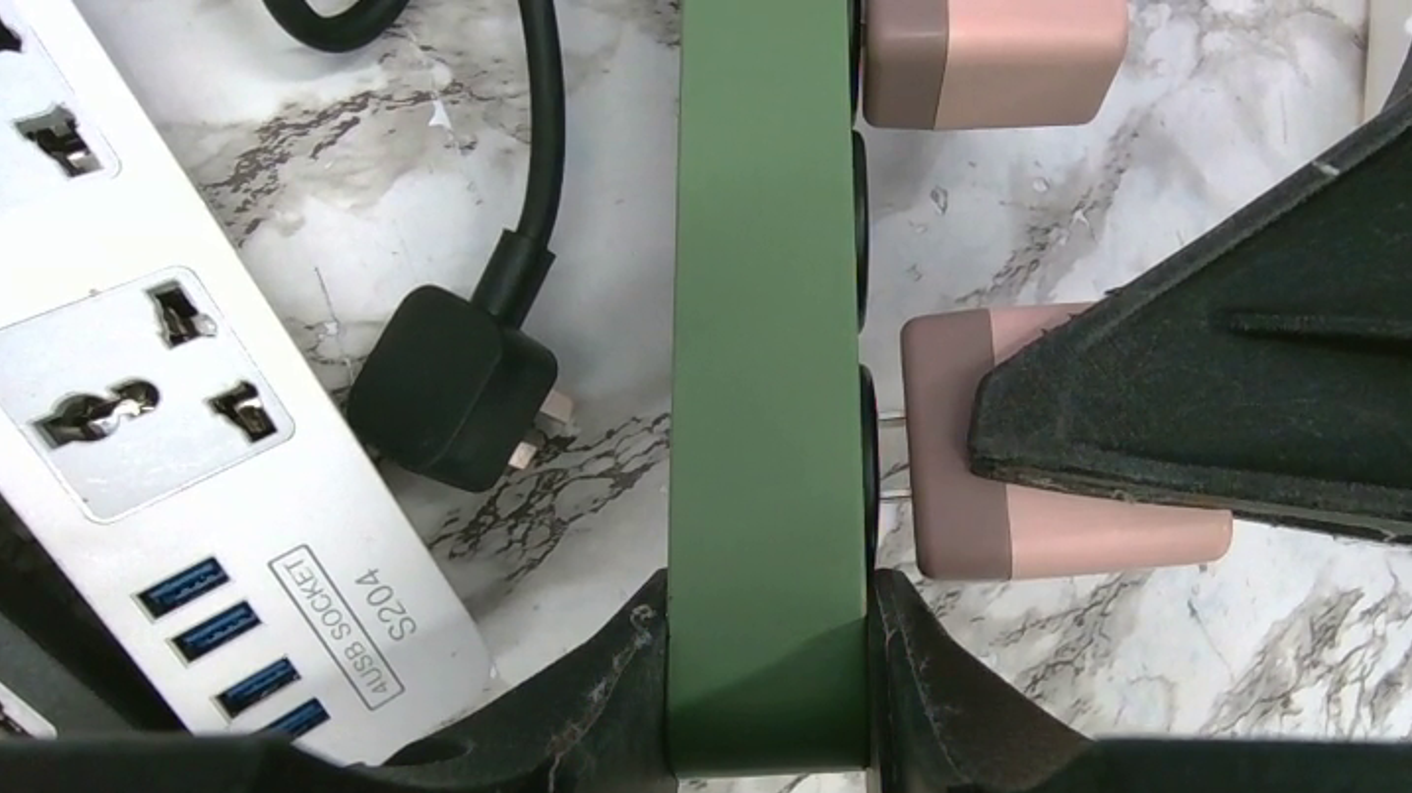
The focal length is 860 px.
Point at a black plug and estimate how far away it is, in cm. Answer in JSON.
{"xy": [451, 388], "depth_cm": 16.9}
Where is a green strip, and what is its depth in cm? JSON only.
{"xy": [765, 422], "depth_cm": 12.7}
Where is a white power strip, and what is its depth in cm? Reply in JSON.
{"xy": [180, 471], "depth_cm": 14.6}
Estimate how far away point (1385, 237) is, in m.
0.110
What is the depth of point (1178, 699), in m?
0.314
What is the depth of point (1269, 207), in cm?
11.2
